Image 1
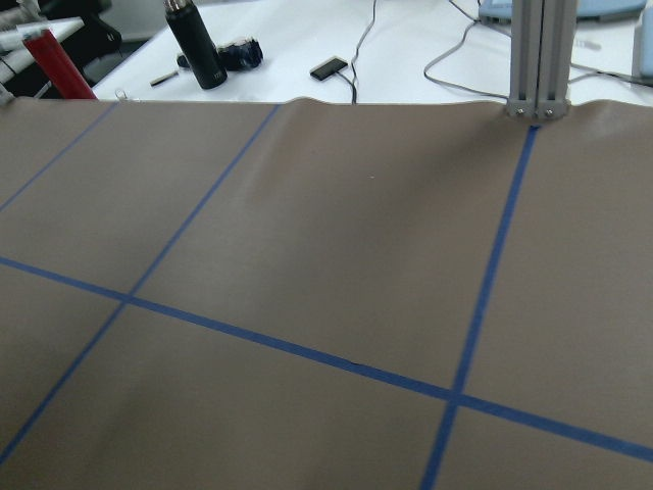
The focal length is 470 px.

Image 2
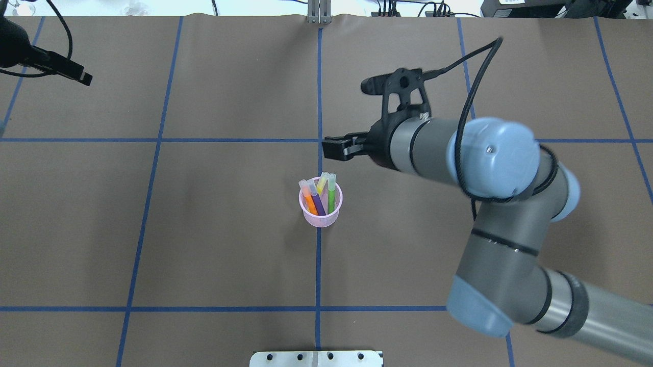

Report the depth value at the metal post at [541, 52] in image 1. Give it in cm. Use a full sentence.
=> The z-distance from the camera to the metal post at [541, 52] in image 1 is 51.5 cm.
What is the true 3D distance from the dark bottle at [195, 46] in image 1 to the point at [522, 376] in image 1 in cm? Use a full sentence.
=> The point at [522, 376] in image 1 lies at a distance from the dark bottle at [195, 46] in image 1 of about 96.6 cm.
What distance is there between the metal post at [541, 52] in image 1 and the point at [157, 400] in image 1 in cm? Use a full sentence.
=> A string stretched from the metal post at [541, 52] in image 1 to the point at [157, 400] in image 1 would measure 54.6 cm.
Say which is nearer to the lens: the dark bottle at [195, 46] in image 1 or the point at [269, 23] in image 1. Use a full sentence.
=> In the comparison between the dark bottle at [195, 46] in image 1 and the point at [269, 23] in image 1, the closer to the camera is the dark bottle at [195, 46] in image 1.
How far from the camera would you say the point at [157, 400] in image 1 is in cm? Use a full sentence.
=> Seen from the camera, the point at [157, 400] in image 1 lies at a depth of 46.7 cm.
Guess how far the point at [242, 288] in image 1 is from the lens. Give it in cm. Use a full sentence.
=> From where the picture was taken, the point at [242, 288] in image 1 is about 53.3 cm away.
